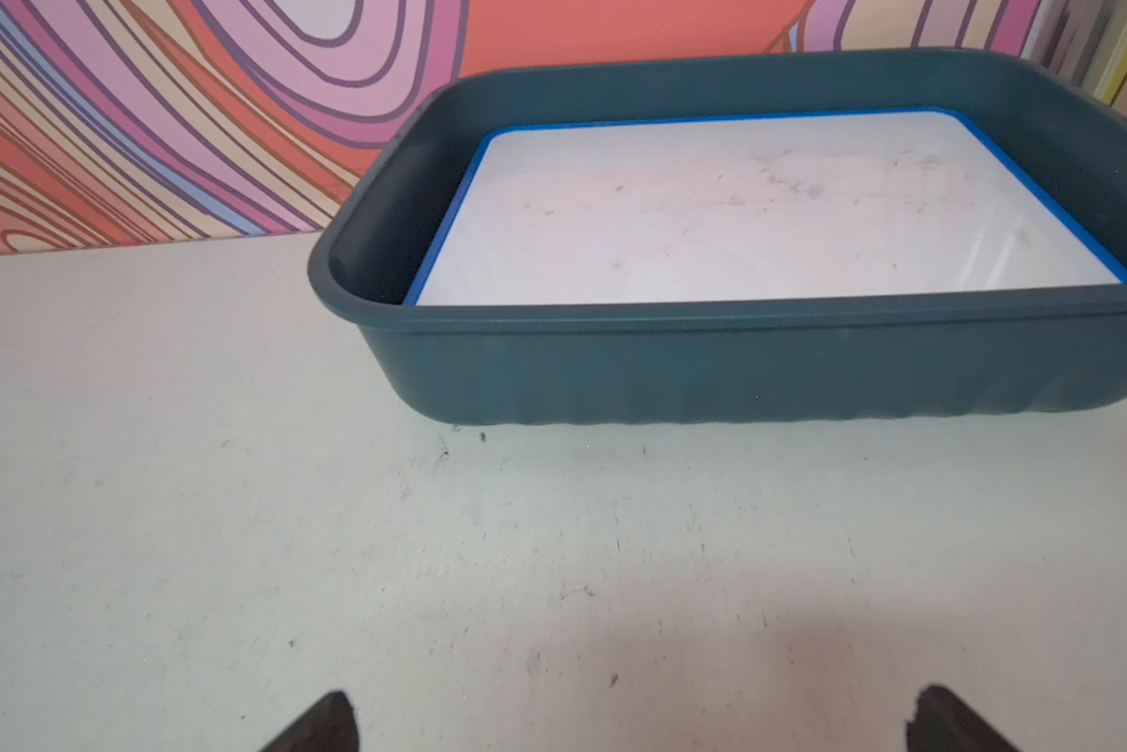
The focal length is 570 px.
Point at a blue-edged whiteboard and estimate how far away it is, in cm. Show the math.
Pixel: (863, 201)
Endpoints: (445, 220), (1047, 196)
Span in pixels = sqrt((1047 - 445)**2 + (220 - 196)**2) = 602 px
True span ~ 30.3 cm
Distance from the camera = focal length * true span / span in pixels = 570 * 30.3 / 602 = 28.7 cm
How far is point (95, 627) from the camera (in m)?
0.198
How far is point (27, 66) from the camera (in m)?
0.352
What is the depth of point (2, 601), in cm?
20.6
